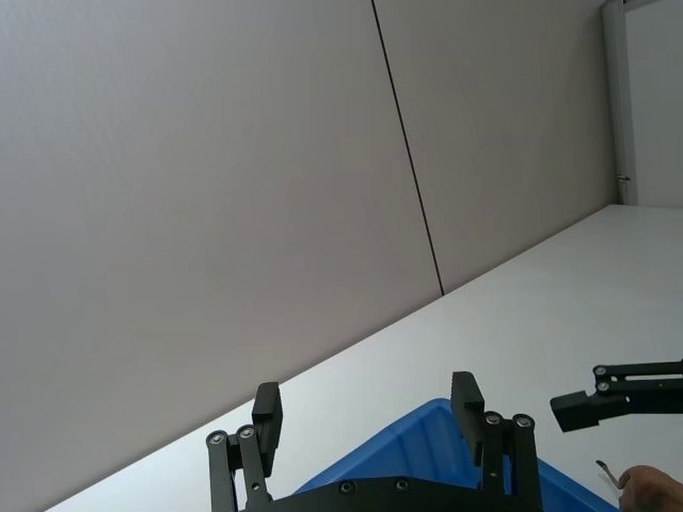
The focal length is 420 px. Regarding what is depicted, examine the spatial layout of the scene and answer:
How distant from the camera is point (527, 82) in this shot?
678 mm

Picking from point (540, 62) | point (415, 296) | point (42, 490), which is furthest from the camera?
point (540, 62)

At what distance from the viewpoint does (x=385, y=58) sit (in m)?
0.56

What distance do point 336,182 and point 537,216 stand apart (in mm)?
394

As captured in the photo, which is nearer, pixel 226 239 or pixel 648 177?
pixel 226 239

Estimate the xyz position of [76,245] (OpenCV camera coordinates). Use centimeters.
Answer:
(-27.3, -0.4, 42.7)

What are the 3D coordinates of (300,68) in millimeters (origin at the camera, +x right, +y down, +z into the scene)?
(-52, -220, 510)

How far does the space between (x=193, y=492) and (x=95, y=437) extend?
139 mm

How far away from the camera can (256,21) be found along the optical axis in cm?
47.9

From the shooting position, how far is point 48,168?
408mm

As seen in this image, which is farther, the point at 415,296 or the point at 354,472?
the point at 415,296

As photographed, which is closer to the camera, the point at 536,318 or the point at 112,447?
the point at 112,447

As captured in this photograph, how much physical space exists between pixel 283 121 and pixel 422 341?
330 millimetres

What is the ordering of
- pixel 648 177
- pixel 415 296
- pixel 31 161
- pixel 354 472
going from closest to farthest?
pixel 354 472, pixel 31 161, pixel 415 296, pixel 648 177

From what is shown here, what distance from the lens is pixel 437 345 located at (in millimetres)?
533

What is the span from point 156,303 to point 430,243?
1.273 feet

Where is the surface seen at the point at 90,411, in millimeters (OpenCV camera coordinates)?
(-275, 176, 452)

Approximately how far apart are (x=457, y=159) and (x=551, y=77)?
241 mm

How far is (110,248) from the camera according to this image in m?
0.44

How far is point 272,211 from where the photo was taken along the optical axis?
51.9 centimetres

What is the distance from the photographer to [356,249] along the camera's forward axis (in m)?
0.58

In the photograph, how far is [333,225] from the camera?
55.9cm

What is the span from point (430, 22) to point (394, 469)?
21.96 inches
